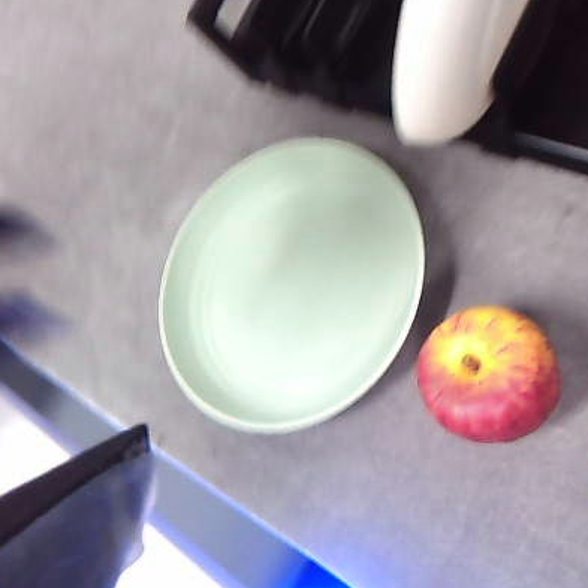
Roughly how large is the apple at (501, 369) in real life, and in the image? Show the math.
Actual span ≈ 7.1 cm
Edge pixels: (424, 400), (553, 349)
Apparent span = √((553 − 424)² + (400 − 349)²) = 139 px
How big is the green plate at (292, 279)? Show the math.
Actual span ≈ 19.9 cm
Edge pixels: (206, 413), (376, 158)
Apparent span = √((376 − 206)² + (413 − 158)²) = 306 px
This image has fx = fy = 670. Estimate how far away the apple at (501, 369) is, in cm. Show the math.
Depth = focal length × actual span / apparent span = 670 × 7.1 / 139 = 34.2 cm
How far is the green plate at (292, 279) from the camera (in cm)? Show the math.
Depth = focal length × actual span / apparent span = 670 × 19.9 / 306 = 43.6 cm
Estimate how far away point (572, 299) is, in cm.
38.8
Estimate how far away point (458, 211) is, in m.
0.43
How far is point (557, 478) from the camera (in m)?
0.37
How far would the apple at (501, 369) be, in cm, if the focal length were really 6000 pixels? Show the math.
Depth = focal length × actual span / apparent span = 6000 × 7.1 / 139 = 306.5 cm
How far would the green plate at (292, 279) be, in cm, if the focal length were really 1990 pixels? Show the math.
Depth = focal length × actual span / apparent span = 1990 × 19.9 / 306 = 129.4 cm
